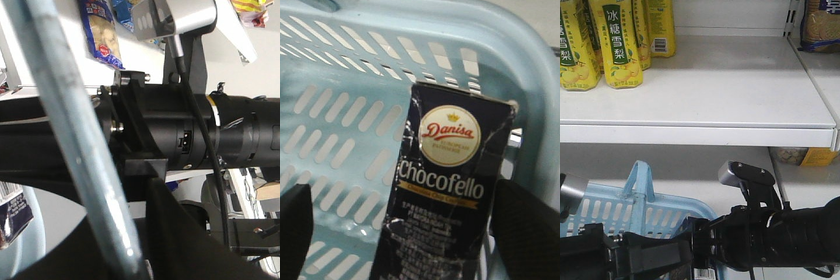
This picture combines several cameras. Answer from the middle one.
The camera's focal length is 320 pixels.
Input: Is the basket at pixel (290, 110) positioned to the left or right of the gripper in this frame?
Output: left
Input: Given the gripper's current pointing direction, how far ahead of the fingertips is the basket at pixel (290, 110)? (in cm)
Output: 20.6
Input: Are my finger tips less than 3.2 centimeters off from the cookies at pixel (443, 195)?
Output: yes
